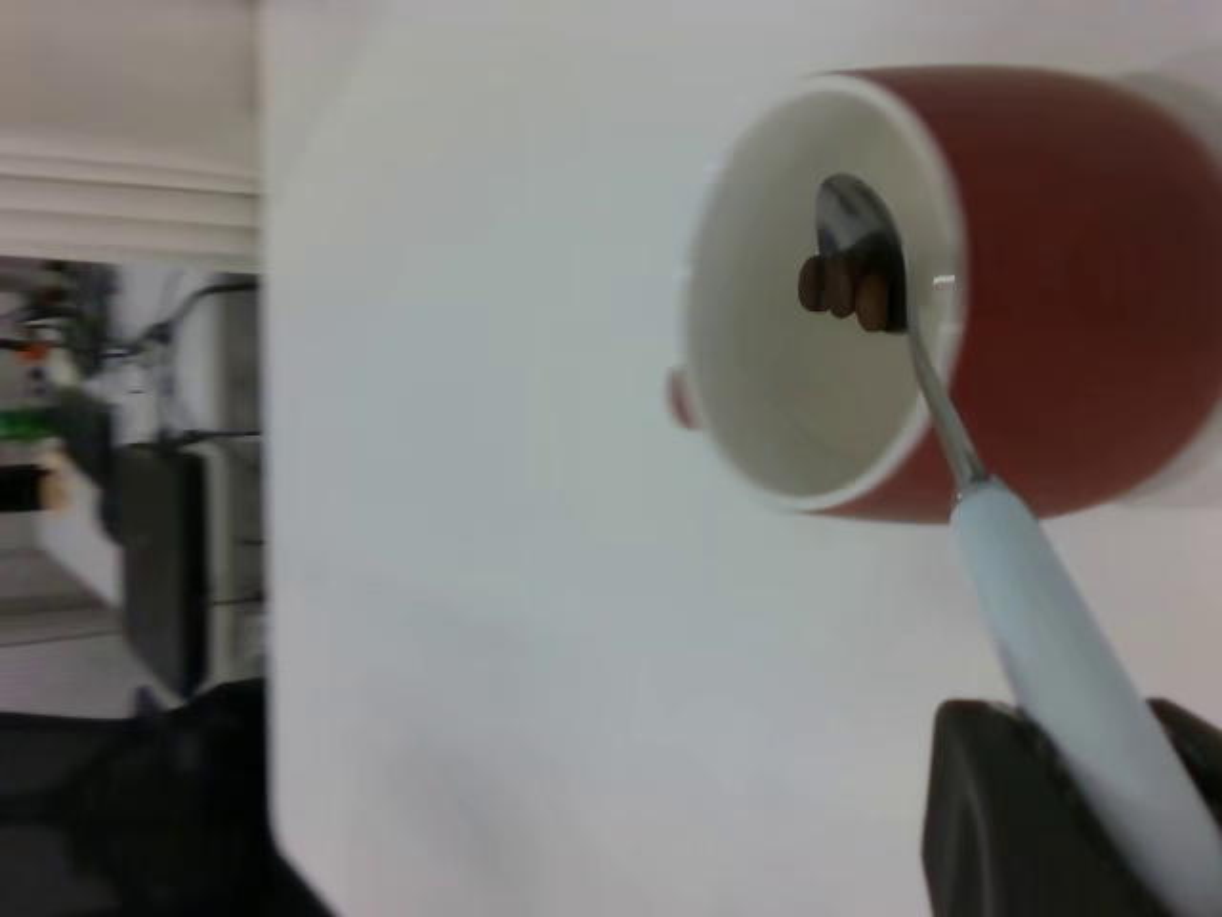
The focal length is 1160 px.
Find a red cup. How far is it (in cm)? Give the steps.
Position in the image: (1054, 209)
Endpoints: (946, 69), (946, 516)
Span in the image = 516 - 69 = 447 px
Physical span ≈ 8.1 cm
Depth = focal length · physical span / span in the image = 1160 · 8.1 / 447 = 21.0 cm
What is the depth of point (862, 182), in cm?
19.5
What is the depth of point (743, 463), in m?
0.233
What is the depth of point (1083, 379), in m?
0.204
